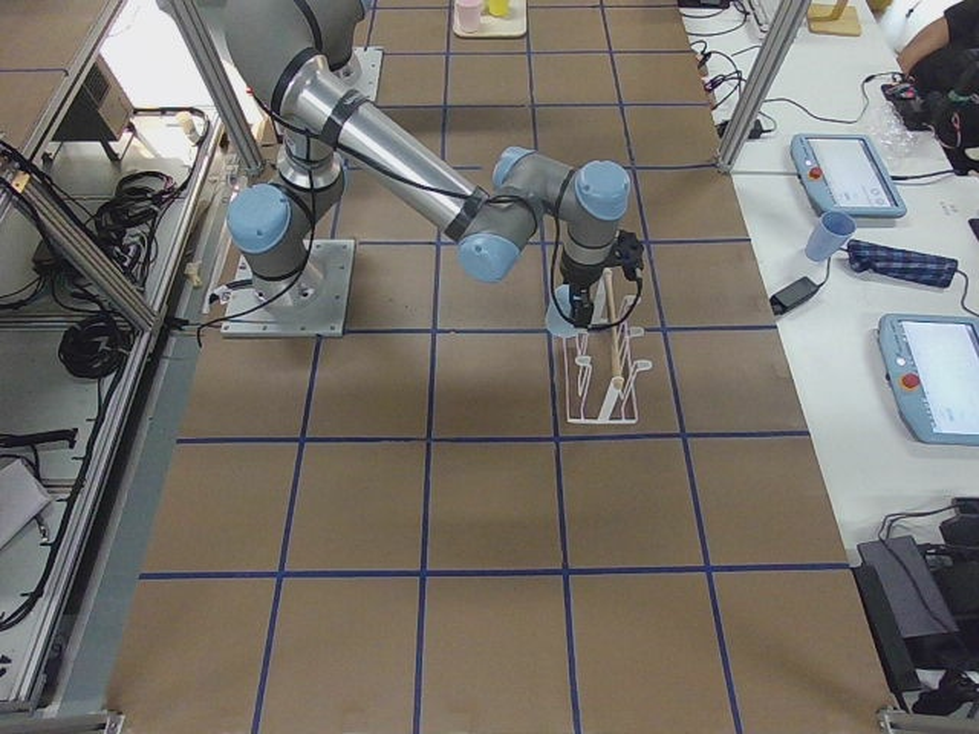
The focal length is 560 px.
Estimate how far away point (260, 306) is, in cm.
118.1
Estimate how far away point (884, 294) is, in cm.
131.3
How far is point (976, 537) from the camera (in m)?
0.94
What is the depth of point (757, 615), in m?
0.91
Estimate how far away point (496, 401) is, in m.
1.11
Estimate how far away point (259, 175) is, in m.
1.39
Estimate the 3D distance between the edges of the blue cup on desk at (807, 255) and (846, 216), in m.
0.12
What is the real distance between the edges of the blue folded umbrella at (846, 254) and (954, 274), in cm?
24.4
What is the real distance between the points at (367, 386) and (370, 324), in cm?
14.5
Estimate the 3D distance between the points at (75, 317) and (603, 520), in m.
1.96
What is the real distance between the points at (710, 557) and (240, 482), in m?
0.84
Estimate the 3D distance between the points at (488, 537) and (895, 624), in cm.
66.2
